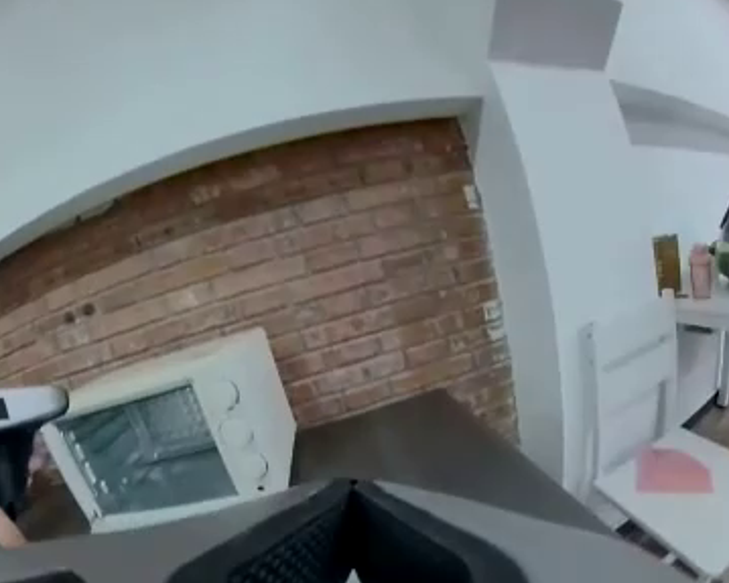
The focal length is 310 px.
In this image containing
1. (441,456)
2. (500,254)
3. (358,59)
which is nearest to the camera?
(441,456)

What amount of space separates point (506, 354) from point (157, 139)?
99.7 cm

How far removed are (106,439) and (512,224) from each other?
103.2 cm

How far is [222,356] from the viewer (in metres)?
0.407

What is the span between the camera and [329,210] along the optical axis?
731mm

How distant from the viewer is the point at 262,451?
0.414 metres

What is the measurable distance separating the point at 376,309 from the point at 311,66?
56.9 cm

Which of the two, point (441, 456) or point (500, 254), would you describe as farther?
point (500, 254)

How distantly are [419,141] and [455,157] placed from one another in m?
0.106

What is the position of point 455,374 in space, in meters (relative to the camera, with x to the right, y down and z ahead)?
(0.247, 0.219, 0.785)

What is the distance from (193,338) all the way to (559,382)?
2.881 feet

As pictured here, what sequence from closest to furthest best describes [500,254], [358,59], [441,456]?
[441,456] → [358,59] → [500,254]

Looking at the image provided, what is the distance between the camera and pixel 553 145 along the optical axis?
2.018ft

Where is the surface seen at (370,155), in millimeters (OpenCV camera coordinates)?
(16, -340, 747)

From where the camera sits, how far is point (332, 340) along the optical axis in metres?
0.731

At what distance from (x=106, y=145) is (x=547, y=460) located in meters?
1.325

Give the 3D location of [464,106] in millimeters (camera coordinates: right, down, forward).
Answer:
(243, -456, 694)

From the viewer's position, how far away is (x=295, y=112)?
1.912 feet

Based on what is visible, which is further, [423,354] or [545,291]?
[423,354]

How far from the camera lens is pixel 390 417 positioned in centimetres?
65.8

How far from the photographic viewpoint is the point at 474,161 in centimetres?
77.5

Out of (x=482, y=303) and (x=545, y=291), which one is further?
(x=482, y=303)

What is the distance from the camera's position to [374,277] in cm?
75.0
